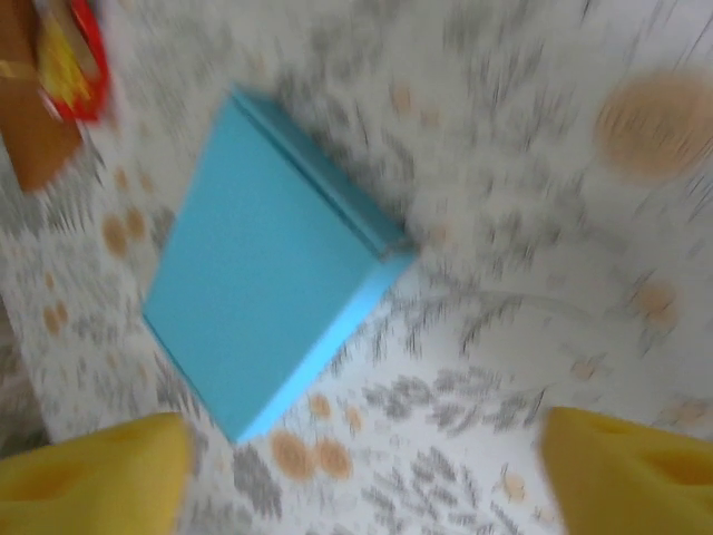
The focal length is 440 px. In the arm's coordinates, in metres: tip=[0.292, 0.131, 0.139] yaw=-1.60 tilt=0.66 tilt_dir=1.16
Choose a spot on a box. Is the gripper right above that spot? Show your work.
Box: at (281, 255)
Spot straight below the gripper: (527, 295)
Offset right in the image ≈ -0.121 m
Offset up in the image ≈ 0.011 m
Image right, in the arm's axes = (cos(yaw), sin(yaw)) = (cos(-1.60), sin(-1.60)) = (-0.029, -1.000)
Image up, in the arm's axes = (-sin(yaw), cos(yaw)) = (1.000, -0.029)
Move = offset right * image right + offset up * image up = -0.121 * (-0.029, -1.000) + 0.011 * (1.000, -0.029) = (0.015, 0.121) m
New position = tip + move = (0.292, 0.131) + (0.015, 0.121) = (0.307, 0.252) m
Length of the move = sqrt(0.015^2 + 0.121^2) = 0.122 m
Lined up (within 0.02 m)? 0.122 >= 0.02, so no
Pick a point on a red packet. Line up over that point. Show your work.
Red packet: at (70, 47)
Spot straight below the gripper: (527, 295)
Offset right in the image ≈ -0.335 m
Offset up in the image ≈ 0.152 m
Image right, in the arm's axes = (cos(yaw), sin(yaw)) = (cos(-1.60), sin(-1.60)) = (-0.029, -1.000)
Image up, in the arm's axes = (-sin(yaw), cos(yaw)) = (1.000, -0.029)
Move = offset right * image right + offset up * image up = -0.335 * (-0.029, -1.000) + 0.152 * (1.000, -0.029) = (0.162, 0.331) m
New position = tip + move = (0.292, 0.131) + (0.162, 0.331) = (0.454, 0.462) m
Length of the move = sqrt(0.162^2 + 0.331^2) = 0.369 m
Already lined up (within 0.02 m)? 0.369 >= 0.02, so no
